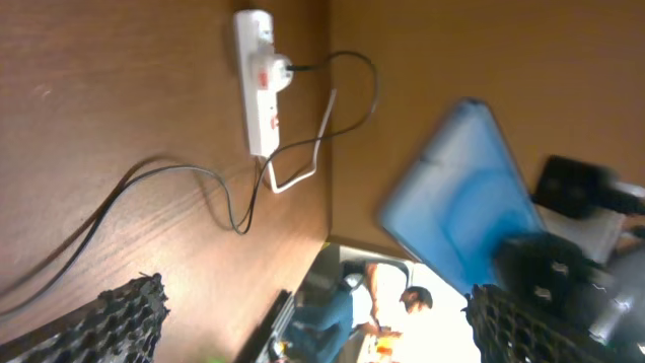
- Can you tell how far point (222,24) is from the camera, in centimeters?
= 41.8
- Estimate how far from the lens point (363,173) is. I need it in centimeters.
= 90.4
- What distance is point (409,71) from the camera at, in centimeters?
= 76.2
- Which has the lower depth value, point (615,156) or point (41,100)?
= point (41,100)
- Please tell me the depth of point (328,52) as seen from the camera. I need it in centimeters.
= 80.0
